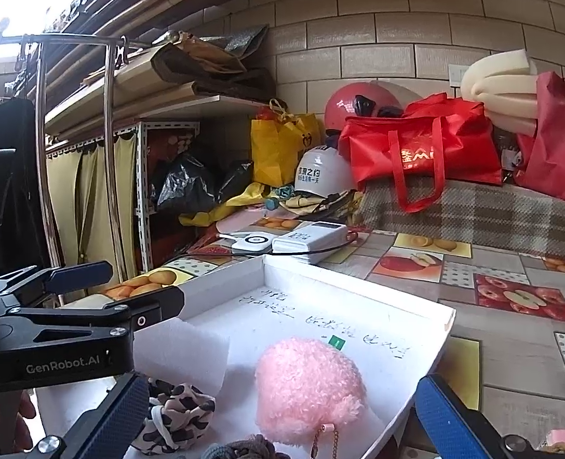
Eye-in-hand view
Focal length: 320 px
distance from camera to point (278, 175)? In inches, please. 40.2 inches.
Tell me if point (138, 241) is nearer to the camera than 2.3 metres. Yes.
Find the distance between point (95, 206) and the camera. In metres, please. 1.246 metres.
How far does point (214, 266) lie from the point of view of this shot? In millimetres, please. 489 millimetres.
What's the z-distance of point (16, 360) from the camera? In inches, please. 3.3 inches.
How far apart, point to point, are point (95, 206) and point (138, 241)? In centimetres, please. 34.9 centimetres.
